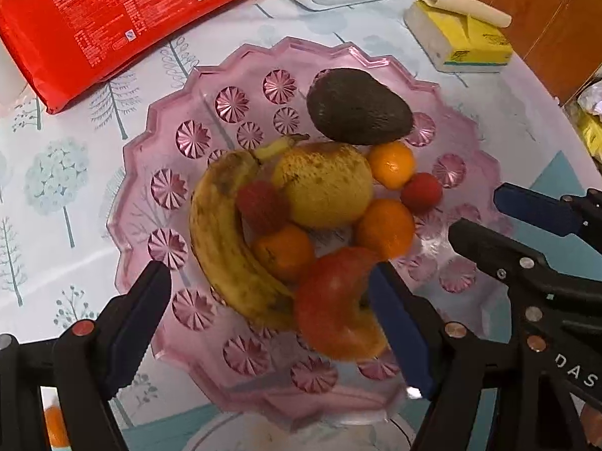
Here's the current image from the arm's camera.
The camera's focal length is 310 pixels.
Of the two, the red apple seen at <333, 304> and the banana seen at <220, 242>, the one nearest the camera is the red apple.
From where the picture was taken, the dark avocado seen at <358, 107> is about 19.8 centimetres away.
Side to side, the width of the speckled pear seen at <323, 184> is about 6.1 centimetres.
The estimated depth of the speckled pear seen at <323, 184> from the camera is 19.2 centimetres.
